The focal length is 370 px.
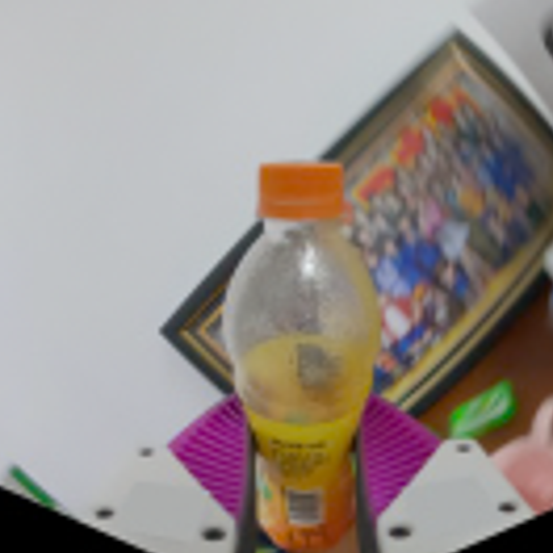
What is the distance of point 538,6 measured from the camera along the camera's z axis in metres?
0.215

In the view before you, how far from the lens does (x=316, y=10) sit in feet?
1.491

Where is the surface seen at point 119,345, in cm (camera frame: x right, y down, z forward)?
(-27.6, 12.4, 59.4)

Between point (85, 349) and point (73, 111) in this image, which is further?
point (85, 349)

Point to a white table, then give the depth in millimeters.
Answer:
[43,161], 538 millimeters

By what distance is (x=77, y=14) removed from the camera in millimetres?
474

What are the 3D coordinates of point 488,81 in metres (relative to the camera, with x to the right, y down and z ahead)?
(0.293, -0.269, 0.394)

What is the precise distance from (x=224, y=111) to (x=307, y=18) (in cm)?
19.8

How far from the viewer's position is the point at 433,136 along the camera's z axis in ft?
1.420

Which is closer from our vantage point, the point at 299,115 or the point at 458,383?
the point at 458,383

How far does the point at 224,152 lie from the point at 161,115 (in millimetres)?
123

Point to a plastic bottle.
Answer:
[303,370]

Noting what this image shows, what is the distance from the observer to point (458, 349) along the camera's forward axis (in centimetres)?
45.2

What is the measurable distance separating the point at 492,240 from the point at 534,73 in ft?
0.762

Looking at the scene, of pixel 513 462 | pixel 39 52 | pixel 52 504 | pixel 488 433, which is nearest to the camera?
pixel 513 462

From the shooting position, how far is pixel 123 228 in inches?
21.69

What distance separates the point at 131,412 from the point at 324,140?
58.5 centimetres

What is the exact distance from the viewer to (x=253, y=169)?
51.6 centimetres

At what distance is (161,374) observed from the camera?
598 mm
